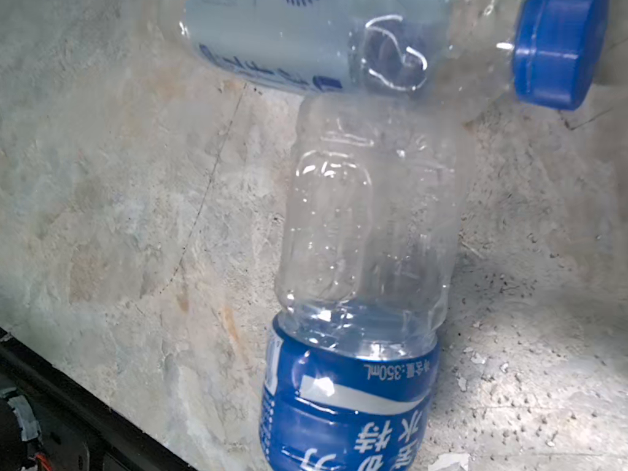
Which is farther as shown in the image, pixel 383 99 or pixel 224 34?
pixel 224 34

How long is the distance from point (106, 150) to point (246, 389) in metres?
0.181

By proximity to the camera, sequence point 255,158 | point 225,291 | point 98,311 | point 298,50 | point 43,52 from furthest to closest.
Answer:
point 43,52
point 98,311
point 225,291
point 255,158
point 298,50

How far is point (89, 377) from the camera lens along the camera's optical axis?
361 millimetres

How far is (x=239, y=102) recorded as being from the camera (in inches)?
9.65

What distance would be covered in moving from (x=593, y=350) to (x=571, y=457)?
40mm

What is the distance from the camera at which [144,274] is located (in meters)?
0.309

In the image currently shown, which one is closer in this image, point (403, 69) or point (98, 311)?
point (403, 69)

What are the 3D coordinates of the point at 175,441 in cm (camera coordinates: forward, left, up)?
(29.6, 8.4, -12.5)

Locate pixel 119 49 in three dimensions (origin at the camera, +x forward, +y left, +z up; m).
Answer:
(0.314, 0.114, 0.108)

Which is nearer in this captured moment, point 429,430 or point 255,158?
point 429,430

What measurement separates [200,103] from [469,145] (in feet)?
0.539

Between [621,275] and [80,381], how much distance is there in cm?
38.0

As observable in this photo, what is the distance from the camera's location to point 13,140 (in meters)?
0.414

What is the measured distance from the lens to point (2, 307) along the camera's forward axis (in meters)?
0.448

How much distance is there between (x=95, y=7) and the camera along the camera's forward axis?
0.329m

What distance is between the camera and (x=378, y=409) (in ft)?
0.421

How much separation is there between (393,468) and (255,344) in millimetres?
122

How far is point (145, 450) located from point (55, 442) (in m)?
0.096

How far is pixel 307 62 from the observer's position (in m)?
0.141

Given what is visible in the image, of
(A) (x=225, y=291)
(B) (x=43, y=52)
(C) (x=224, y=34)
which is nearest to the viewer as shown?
(C) (x=224, y=34)

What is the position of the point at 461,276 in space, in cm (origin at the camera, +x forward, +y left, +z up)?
(16.2, -6.1, -1.6)

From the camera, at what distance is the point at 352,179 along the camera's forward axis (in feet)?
0.410
